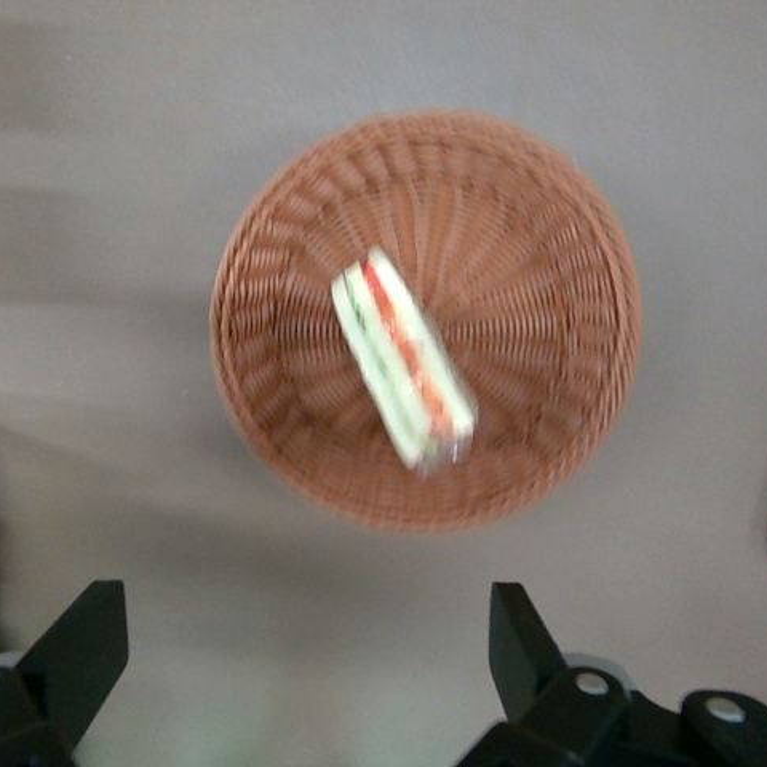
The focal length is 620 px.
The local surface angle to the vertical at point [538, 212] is 27°.
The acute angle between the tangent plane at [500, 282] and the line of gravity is 86°.
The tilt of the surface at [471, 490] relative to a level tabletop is 50°.
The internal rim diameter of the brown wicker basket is 0.274m.
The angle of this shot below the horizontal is 74°.
